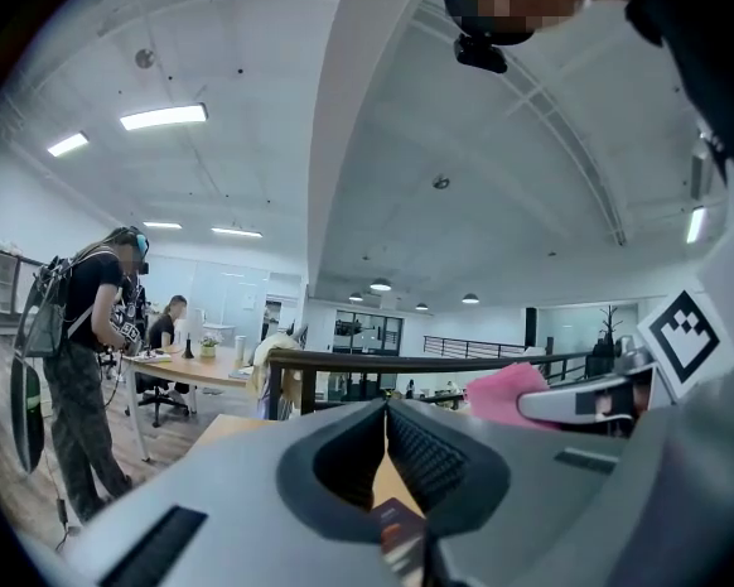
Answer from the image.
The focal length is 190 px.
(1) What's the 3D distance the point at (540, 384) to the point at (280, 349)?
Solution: 84.8 centimeters
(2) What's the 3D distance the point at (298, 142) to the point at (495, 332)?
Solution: 684.7 centimeters
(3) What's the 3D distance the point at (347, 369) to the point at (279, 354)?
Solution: 30.5 centimeters
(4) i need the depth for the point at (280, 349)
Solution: 76.5 centimeters
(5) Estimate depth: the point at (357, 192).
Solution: 309.3 centimeters
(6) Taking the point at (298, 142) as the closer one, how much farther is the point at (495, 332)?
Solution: 295.2 centimeters
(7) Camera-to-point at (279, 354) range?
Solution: 74.3 centimeters
